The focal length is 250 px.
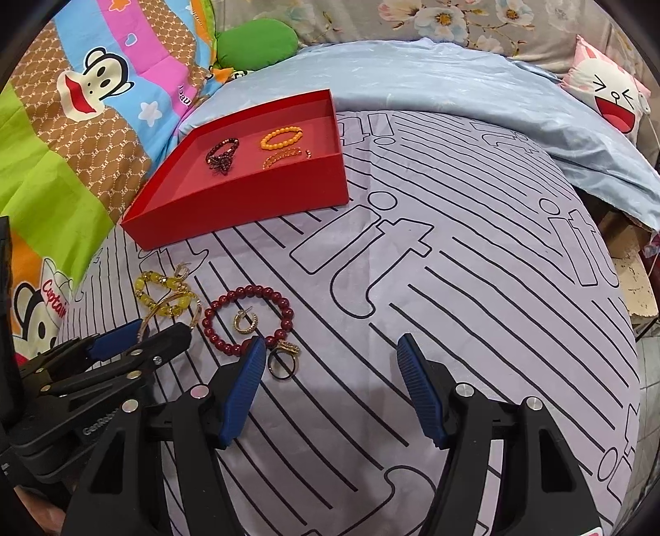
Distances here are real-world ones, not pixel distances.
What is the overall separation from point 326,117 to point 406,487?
43.7 centimetres

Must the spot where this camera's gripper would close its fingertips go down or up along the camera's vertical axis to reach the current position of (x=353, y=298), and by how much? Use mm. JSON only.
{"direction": "up", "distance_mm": 23}

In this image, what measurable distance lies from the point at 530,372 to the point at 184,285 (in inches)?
10.42

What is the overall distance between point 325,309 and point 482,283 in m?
0.109

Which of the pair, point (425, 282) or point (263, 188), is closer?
point (425, 282)

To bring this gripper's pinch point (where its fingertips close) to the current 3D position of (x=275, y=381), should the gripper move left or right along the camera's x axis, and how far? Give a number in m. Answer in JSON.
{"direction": "left", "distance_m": 0.035}

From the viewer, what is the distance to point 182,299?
0.614ft

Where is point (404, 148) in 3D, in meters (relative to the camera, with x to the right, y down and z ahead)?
(0.083, -0.147, 0.258)

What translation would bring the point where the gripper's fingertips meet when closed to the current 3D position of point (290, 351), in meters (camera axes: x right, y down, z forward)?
(-0.026, 0.009, 0.023)

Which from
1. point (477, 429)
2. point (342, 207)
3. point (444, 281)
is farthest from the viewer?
point (342, 207)

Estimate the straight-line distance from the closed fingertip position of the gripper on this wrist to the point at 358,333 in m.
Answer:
0.027

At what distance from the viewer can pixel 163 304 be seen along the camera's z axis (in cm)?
19.2

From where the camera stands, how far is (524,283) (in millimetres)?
145

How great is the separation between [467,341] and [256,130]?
0.408 m

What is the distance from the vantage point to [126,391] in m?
0.071

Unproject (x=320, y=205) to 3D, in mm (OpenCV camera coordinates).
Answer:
(-9, -61, 212)

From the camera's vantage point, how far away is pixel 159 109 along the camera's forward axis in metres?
0.362

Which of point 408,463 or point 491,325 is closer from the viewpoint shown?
point 408,463

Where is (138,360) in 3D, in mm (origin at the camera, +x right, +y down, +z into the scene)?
(-94, 40, 94)

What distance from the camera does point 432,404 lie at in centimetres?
7.3

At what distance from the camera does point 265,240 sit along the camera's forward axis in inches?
8.20

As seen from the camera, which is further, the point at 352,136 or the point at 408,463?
the point at 352,136

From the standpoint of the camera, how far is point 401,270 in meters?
0.171

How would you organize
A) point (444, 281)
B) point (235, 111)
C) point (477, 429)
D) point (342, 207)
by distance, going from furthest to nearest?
1. point (235, 111)
2. point (342, 207)
3. point (444, 281)
4. point (477, 429)

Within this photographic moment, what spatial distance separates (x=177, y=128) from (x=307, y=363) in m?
0.577

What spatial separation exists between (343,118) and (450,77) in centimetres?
28.2

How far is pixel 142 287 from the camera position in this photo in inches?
8.34
